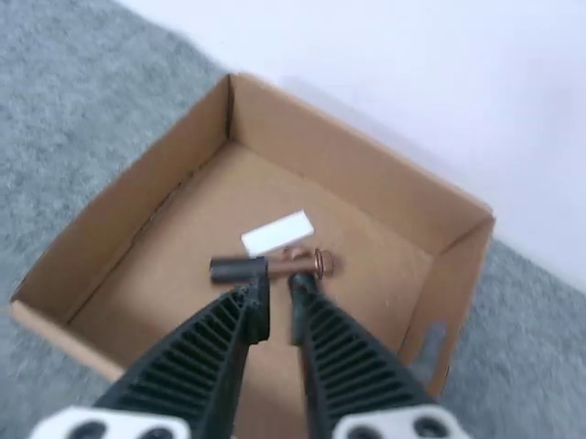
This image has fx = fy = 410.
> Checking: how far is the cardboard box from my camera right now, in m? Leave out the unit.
0.251
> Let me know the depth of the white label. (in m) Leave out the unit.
0.285
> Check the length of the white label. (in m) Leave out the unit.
0.051
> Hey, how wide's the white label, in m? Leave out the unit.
0.020
